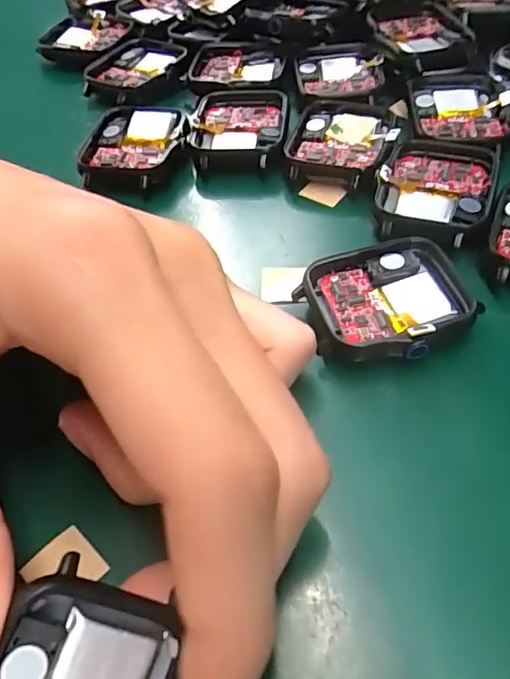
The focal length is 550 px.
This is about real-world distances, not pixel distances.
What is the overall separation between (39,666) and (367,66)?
0.244m

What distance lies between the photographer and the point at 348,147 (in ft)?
0.681

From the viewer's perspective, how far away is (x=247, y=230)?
8.22 inches

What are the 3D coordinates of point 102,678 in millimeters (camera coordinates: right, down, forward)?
(-27, 61, 98)

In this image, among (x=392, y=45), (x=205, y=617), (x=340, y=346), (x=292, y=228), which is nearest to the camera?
(x=205, y=617)

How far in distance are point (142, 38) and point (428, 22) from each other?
135mm

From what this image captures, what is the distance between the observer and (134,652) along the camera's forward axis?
100 millimetres

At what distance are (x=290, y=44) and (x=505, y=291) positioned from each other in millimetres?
159

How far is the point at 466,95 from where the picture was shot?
0.732 feet

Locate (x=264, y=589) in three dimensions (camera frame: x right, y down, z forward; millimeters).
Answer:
(1, 39, 85)

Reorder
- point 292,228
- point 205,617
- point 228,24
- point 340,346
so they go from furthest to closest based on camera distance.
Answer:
point 228,24, point 292,228, point 340,346, point 205,617

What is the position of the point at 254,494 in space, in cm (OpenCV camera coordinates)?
(0.0, 2.3, 8.2)

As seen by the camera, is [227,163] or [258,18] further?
[258,18]

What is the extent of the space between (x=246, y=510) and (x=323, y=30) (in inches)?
9.30

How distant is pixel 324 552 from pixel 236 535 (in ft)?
0.260

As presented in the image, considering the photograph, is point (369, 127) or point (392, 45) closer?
point (369, 127)

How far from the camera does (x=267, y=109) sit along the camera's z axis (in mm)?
230

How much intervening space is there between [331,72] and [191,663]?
237mm

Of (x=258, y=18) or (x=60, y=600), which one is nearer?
(x=60, y=600)

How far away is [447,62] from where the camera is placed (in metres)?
0.230

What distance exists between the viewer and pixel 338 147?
0.209 meters

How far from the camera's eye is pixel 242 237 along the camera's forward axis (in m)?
0.210

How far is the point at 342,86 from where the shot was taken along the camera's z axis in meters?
0.239
